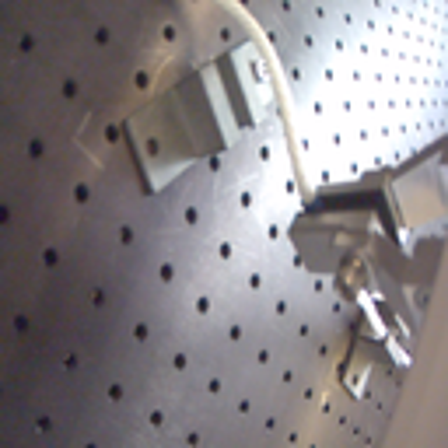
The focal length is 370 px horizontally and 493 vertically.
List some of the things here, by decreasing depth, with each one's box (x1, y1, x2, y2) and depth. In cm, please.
1. gray metal bracket: [343, 301, 413, 399]; 26.0 cm
2. gray metal bracket: [126, 42, 273, 192]; 15.9 cm

